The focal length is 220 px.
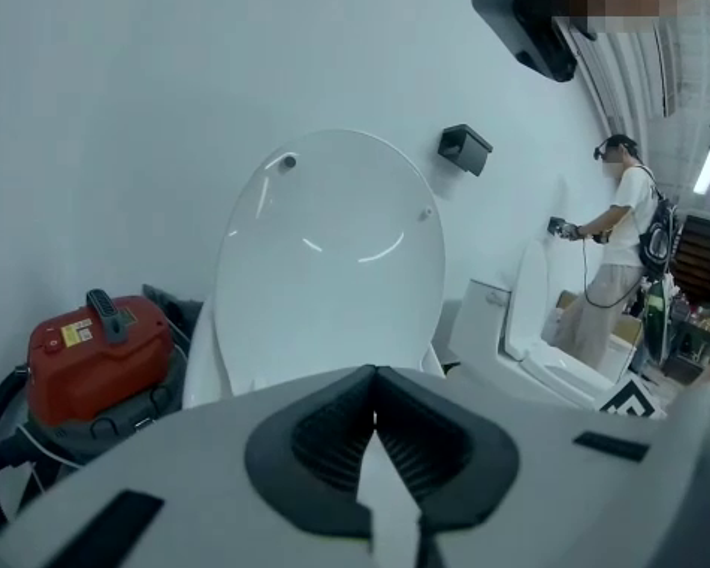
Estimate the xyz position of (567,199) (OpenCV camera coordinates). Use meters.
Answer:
(1.569, -0.591, 1.197)

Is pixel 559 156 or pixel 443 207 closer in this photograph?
pixel 443 207

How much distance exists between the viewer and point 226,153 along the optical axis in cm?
48.4

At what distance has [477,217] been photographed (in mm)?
872

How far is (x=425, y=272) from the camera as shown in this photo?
402 millimetres

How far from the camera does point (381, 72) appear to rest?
0.526 meters

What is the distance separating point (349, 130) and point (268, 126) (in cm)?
34.7

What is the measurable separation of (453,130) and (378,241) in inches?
24.04

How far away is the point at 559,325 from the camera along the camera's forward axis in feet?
3.843

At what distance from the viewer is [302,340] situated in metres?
0.318

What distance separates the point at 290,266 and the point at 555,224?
1683 mm

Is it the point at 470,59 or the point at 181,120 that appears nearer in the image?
the point at 181,120

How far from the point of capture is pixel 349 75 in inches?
19.81

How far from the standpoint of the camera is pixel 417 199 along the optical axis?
0.377 meters

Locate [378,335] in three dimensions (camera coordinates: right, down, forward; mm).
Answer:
(40, 89, 382)

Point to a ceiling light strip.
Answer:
(707, 168)

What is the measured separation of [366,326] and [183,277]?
20.74 inches

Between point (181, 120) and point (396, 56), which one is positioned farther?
point (396, 56)
